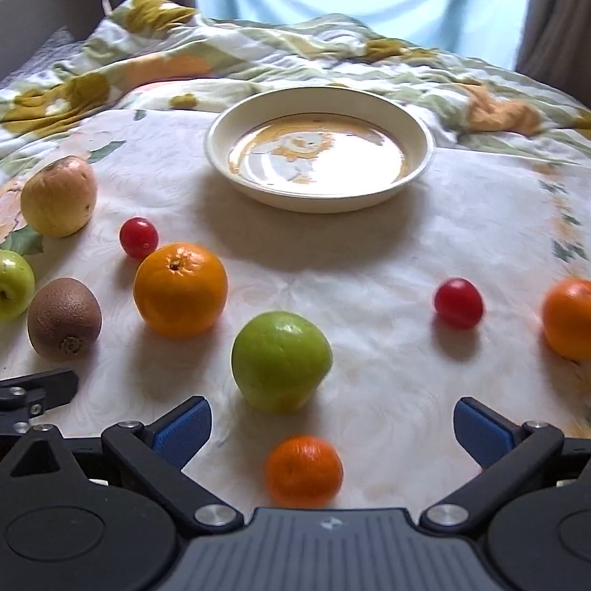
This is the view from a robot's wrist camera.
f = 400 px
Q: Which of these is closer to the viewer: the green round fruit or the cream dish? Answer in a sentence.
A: That would be the green round fruit.
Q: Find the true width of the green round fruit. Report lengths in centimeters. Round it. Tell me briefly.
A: Maybe 5 cm.
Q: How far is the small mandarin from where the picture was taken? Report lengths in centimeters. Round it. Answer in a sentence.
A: That's 16 cm.
